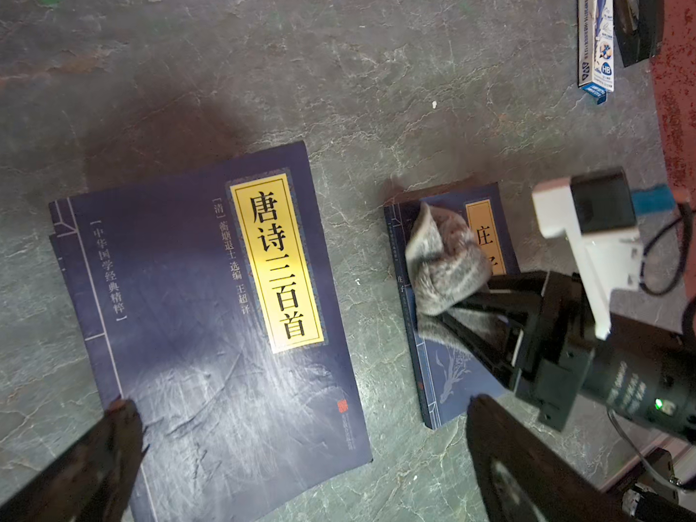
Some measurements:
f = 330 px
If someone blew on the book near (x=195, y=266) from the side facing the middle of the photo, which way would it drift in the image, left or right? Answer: left
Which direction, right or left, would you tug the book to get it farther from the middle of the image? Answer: left
